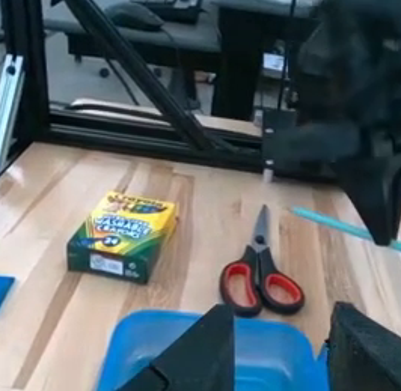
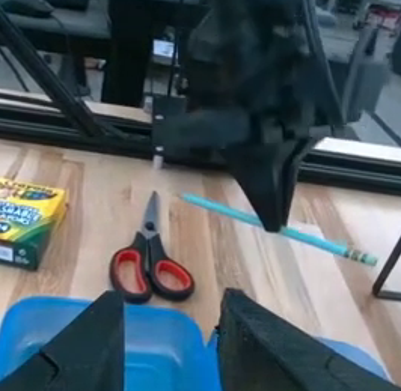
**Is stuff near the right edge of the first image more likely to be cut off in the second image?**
no

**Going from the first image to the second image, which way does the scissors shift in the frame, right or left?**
left

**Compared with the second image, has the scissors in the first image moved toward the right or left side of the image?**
right

